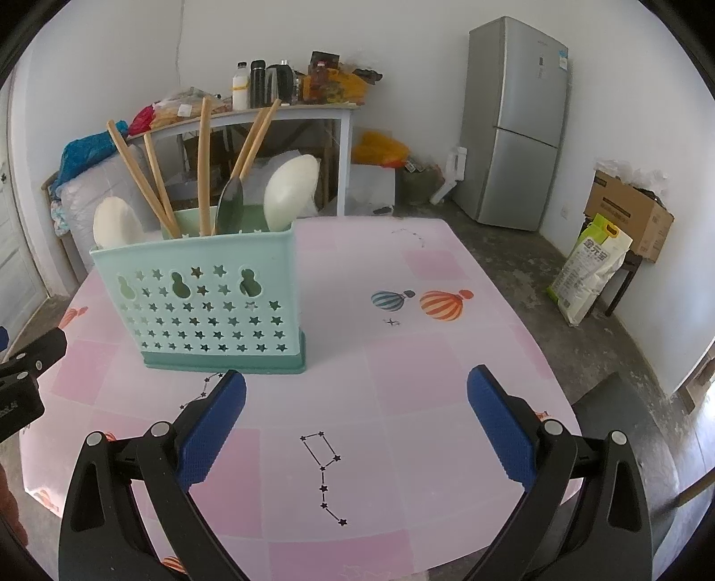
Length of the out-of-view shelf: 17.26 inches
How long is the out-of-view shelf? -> 17.26 inches
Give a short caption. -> Utensil caddy on a pastel table
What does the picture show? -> A mint green caddy holding spoons and wooden sticks stands on a pink and white table in a room with a silver fridge, with black and blue gripper fingers in the foreground.
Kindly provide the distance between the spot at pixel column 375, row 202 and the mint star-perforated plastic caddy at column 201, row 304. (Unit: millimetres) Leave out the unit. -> 1694
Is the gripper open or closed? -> The gripper is open.
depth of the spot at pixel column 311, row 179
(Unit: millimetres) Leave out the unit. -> 168
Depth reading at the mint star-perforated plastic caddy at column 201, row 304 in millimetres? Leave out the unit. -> 190
